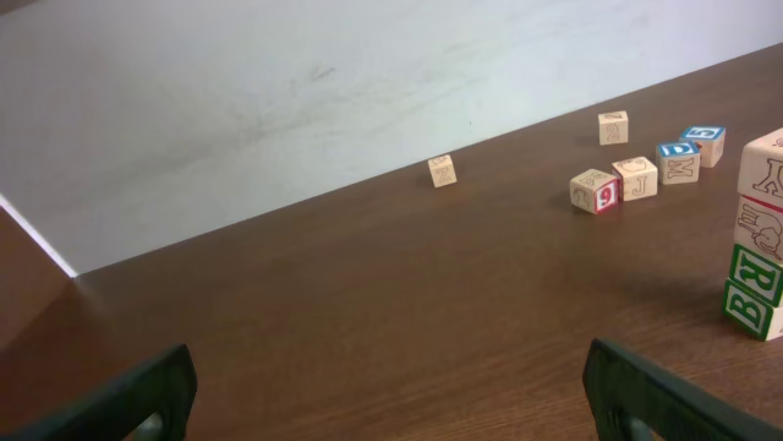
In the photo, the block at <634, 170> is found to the right of the gripper.
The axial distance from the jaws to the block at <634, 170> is 28.1 centimetres.
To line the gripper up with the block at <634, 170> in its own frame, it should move 22.5 centimetres to the right and 4.8 centimetres down.
